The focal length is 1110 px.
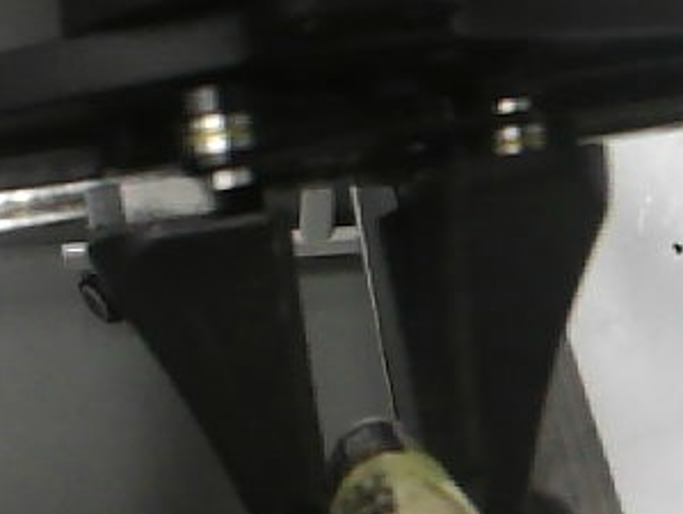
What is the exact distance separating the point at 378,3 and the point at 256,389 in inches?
2.04

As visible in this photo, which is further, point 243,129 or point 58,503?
point 58,503

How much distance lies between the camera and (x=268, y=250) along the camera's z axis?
0.143 m

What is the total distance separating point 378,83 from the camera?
14.1 centimetres

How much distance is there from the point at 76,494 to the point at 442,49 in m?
1.207

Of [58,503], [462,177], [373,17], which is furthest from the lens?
[58,503]

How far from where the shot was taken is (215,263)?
5.64 inches

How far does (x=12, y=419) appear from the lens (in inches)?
52.03

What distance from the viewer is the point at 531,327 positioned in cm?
15.1

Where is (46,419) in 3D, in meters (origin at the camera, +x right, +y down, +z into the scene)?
(-0.338, 0.188, 1.321)

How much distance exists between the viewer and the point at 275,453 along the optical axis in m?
0.146

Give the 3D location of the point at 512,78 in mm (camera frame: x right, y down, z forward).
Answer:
(23, -23, 147)

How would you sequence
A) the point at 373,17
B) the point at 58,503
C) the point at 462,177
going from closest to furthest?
the point at 373,17 → the point at 462,177 → the point at 58,503

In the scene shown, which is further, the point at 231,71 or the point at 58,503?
the point at 58,503

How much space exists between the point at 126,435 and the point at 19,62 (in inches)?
47.91

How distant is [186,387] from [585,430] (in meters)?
0.174

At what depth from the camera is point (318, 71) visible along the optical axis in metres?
0.134

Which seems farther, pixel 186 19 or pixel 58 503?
pixel 58 503

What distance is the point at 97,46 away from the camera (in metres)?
0.128

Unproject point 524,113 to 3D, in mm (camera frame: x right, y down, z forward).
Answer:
(25, -19, 149)

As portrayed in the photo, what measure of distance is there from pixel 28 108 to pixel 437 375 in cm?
6.2

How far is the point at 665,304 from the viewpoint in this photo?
296 mm
